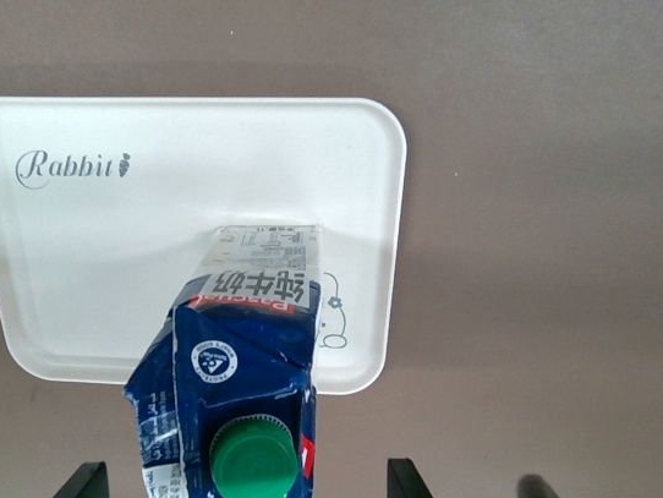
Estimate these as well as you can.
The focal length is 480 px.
Which ways, and how much each, should the gripper shift so its fingertips land on the green cap located at <253, 453>?
2 mm to the right / 6 mm up / 2 mm back.
